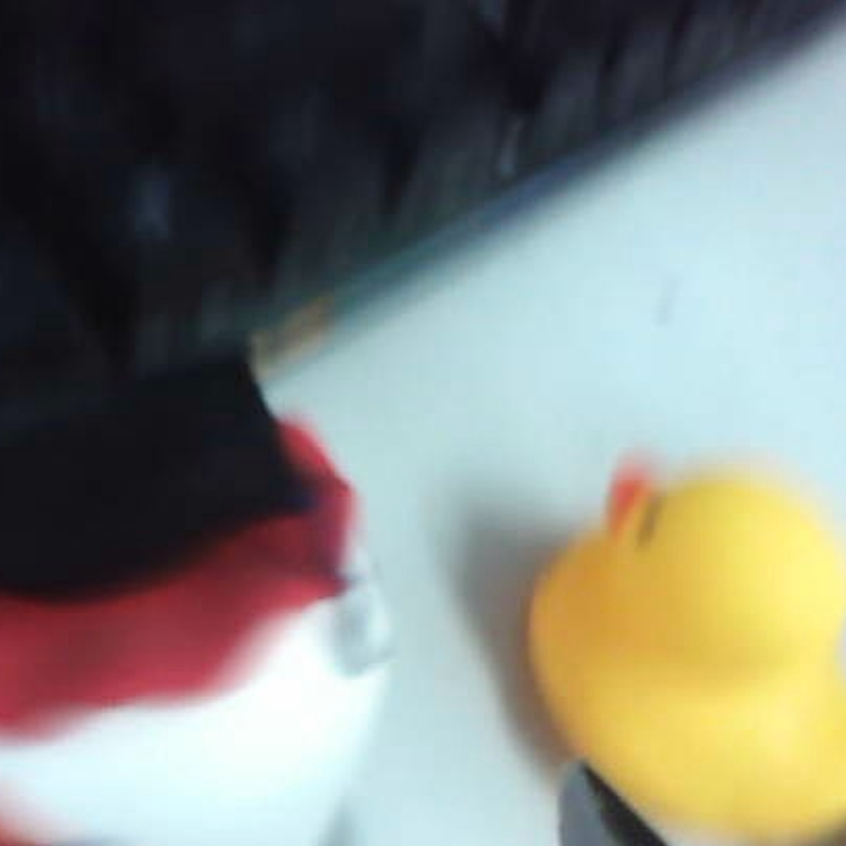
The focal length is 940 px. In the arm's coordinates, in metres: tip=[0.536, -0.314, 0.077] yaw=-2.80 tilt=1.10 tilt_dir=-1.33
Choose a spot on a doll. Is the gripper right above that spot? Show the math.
Doll: pixel (125, 732)
Going straight down, the gripper lands at: (193, 777)
Offset right in the image ≈ -0.008 m
Offset up in the image ≈ 0.002 m
Image right, in the arm's axes = (cos(yaw), sin(yaw)) = (cos(-2.80), sin(-2.80)) = (-0.942, -0.335)
Image up, in the arm's axes = (-sin(yaw), cos(yaw)) = (0.335, -0.942)
Move = offset right × image right + offset up × image up = -0.008 × (-0.942, -0.335) + 0.002 × (0.335, -0.942) = (0.008, 0.001) m
New position = tip + move = (0.536, -0.314) + (0.008, 0.001) = (0.544, -0.313) m
Length of the move = √(0.008² + 0.001²) = 0.008 m
Lined up (within 0.02 m)? 0.008 < 0.02, so yes
